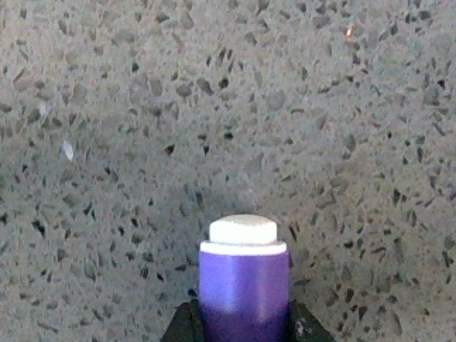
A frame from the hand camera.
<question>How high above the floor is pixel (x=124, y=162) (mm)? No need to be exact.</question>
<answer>0 millimeters</answer>
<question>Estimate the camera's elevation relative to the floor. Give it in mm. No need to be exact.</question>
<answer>109 millimeters</answer>
